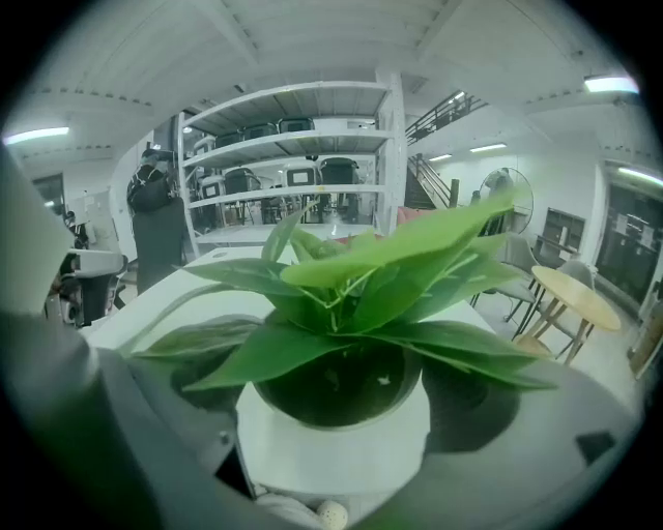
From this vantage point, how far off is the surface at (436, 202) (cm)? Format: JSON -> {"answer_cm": 364.4}
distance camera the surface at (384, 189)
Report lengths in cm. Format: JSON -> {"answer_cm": 109.5}
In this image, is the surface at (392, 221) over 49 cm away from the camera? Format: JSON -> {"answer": true}
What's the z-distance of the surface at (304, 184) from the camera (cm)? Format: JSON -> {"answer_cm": 120.6}
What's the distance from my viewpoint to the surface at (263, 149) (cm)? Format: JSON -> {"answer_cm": 114.0}
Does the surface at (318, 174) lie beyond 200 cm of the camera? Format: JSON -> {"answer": false}
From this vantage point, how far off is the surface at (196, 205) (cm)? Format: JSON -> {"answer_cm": 115.0}
